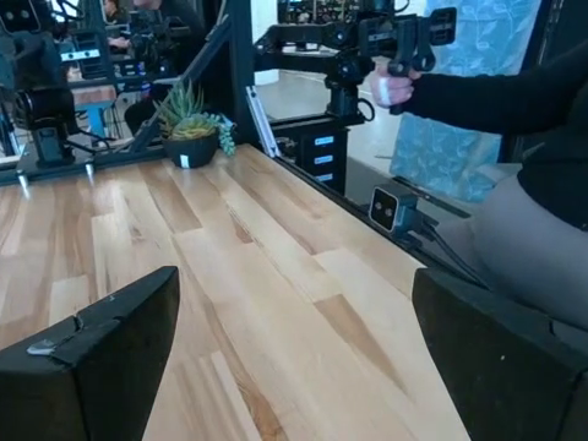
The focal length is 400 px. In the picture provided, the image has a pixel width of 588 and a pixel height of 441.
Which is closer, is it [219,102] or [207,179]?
[207,179]

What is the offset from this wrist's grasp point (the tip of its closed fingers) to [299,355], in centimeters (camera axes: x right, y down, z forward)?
(0.3, 8.7, 20.5)

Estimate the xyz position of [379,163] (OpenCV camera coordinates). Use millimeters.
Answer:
(712, -483, 3436)

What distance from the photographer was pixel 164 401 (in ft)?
0.905

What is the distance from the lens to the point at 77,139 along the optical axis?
0.716 metres

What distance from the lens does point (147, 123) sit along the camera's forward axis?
725 millimetres

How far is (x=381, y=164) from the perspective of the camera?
3425 millimetres

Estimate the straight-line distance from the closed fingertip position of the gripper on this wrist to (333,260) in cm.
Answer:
33.0

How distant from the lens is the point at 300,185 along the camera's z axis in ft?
2.040

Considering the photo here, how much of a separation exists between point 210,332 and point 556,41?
5.955 ft

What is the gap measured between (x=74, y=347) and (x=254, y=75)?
0.759m

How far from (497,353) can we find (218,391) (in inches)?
9.77

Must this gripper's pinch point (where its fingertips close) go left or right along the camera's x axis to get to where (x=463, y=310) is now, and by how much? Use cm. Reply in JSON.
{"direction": "right", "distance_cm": 3.4}

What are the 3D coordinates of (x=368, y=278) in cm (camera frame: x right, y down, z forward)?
(7.4, 5.9, 40.7)

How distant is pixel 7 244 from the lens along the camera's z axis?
469 millimetres

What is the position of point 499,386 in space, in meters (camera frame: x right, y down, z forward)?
(0.038, 0.031, 0.077)

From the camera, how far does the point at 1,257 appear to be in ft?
1.446

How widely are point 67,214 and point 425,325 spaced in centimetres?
56.7

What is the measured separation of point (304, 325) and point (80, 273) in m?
0.253

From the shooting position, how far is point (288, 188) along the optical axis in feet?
2.007

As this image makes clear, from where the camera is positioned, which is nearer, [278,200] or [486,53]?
[278,200]

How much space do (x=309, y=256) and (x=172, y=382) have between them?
20.4 centimetres

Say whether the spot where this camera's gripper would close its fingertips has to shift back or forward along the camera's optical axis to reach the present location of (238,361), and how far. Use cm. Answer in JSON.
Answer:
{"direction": "forward", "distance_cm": 19.9}

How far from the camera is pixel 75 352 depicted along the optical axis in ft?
0.192

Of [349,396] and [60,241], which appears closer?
[349,396]

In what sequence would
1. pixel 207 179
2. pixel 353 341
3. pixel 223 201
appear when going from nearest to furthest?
1. pixel 353 341
2. pixel 223 201
3. pixel 207 179

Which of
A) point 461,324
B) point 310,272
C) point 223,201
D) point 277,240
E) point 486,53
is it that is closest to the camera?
point 461,324
